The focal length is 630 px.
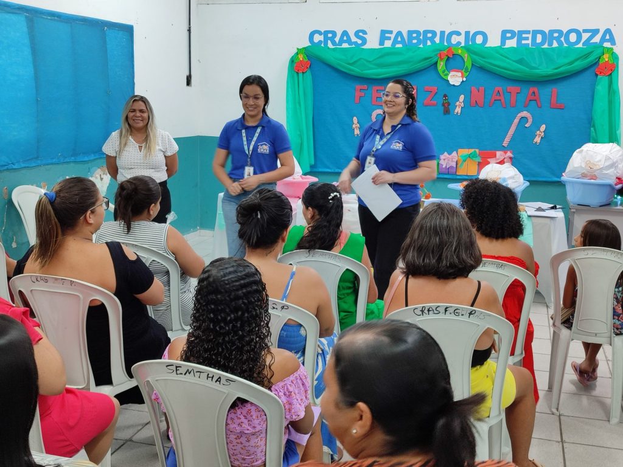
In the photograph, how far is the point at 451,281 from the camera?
6.79 ft

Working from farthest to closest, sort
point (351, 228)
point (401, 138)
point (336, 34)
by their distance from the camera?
point (336, 34)
point (351, 228)
point (401, 138)

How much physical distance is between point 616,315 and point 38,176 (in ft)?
12.5

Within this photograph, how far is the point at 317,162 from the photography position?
656 centimetres

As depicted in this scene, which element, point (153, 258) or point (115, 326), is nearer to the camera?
point (115, 326)

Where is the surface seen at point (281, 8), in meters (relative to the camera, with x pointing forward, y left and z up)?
(6.36, 0.31, 2.29)

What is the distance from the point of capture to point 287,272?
2.10 meters

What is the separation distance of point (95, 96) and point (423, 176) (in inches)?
115

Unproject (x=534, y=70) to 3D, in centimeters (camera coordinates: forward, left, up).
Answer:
(571, -204, 149)

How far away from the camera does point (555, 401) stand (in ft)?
9.80

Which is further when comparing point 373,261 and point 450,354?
point 373,261

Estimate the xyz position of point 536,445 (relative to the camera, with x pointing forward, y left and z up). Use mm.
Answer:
(2660, -958, -901)

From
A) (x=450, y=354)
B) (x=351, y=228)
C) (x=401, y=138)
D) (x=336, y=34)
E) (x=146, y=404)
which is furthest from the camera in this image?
(x=336, y=34)

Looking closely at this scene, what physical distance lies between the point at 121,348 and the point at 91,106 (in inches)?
129

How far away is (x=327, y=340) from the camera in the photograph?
7.63ft

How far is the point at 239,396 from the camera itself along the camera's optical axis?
1475 mm

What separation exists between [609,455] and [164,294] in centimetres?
199

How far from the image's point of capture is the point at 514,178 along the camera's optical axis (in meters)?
4.97

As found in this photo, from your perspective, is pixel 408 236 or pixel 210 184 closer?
pixel 408 236

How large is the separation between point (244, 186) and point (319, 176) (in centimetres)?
286

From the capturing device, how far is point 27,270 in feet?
7.49

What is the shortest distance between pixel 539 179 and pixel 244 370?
508 cm

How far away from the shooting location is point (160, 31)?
19.7ft
